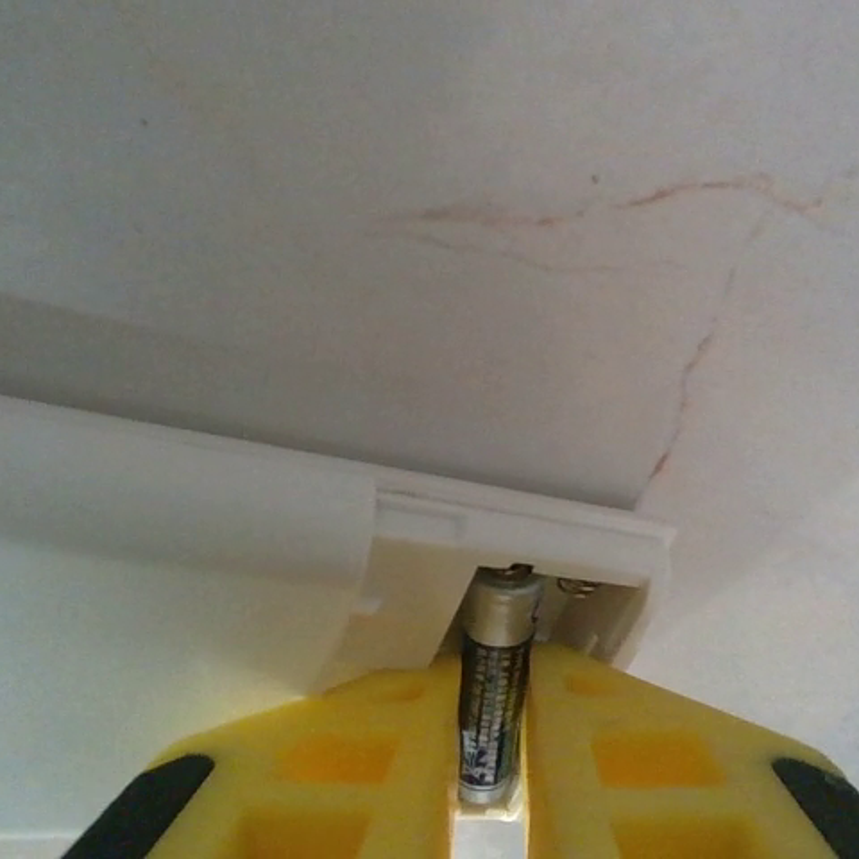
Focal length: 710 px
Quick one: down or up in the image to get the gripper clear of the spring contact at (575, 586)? down
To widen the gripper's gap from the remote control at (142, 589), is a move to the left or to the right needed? right
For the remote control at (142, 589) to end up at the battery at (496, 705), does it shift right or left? right
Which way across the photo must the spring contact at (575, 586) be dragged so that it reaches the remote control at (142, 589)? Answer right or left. left
